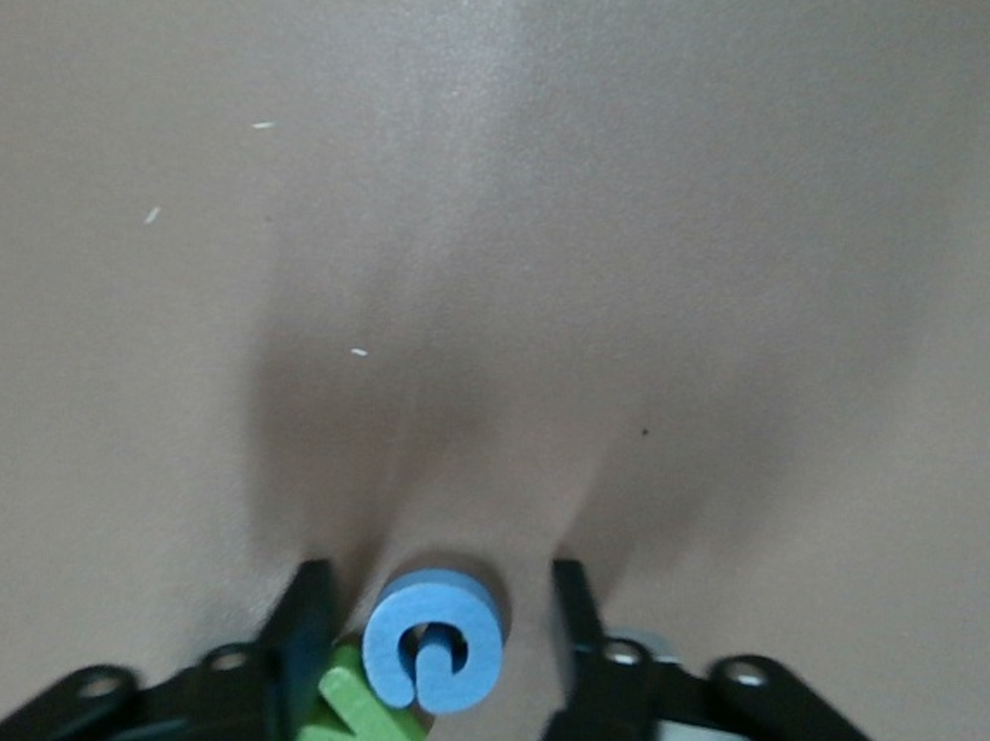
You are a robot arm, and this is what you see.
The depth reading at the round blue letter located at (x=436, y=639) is 148 millimetres.
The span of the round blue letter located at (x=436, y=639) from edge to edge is 31 millimetres.
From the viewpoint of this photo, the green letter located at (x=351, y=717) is 149 millimetres away.
